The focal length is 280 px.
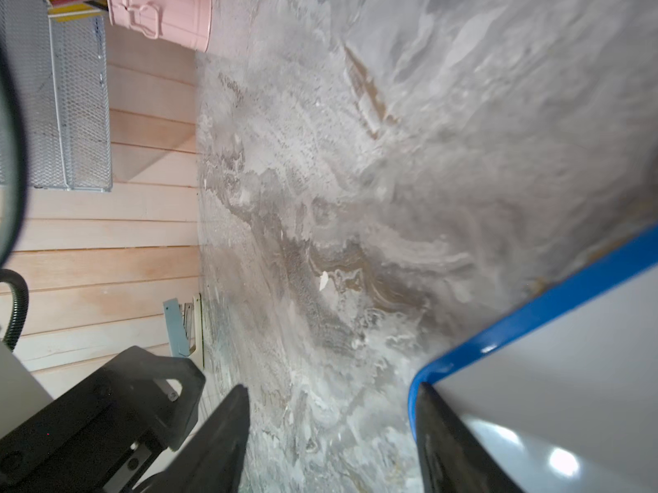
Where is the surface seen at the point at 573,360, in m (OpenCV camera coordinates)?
(0.060, 0.026, 0.066)

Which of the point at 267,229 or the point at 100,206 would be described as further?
the point at 100,206

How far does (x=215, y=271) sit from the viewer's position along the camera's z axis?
0.421 m

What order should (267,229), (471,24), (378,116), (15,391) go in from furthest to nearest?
1. (267,229)
2. (15,391)
3. (378,116)
4. (471,24)

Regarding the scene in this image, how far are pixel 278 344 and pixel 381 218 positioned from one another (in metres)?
0.148

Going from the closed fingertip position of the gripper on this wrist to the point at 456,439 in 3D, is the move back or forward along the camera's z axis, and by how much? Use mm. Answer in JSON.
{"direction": "back", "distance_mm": 28}

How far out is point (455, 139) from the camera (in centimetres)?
8.9

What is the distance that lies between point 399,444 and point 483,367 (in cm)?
5.6

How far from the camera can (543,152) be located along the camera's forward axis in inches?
2.73

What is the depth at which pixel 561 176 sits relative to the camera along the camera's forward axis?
6.6 cm

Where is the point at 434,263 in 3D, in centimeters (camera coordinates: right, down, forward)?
(3.8, 0.6, 9.8)

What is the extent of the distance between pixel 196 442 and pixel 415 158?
0.347 ft

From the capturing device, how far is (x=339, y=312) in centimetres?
15.0

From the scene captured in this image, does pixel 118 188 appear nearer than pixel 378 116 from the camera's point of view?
No

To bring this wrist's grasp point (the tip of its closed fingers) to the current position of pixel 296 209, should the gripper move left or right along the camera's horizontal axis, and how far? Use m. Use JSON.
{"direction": "left", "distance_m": 0.025}

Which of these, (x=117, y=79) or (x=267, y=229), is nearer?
(x=267, y=229)

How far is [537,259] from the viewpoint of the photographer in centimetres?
7.2

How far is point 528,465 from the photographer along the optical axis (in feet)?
0.249

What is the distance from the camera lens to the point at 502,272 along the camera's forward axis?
7.9 centimetres

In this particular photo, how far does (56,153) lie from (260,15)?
0.386 metres

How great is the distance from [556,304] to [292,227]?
0.499ft

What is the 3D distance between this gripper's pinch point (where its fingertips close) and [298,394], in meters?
0.114

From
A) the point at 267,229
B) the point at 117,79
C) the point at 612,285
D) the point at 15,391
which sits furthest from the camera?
the point at 117,79

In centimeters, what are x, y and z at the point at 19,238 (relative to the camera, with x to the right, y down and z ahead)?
(-50.2, -1.1, 45.7)

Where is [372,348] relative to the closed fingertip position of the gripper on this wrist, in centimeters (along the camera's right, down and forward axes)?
(1.8, -0.5, 3.3)

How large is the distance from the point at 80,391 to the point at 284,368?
0.118 metres

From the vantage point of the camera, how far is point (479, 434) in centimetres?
8.7
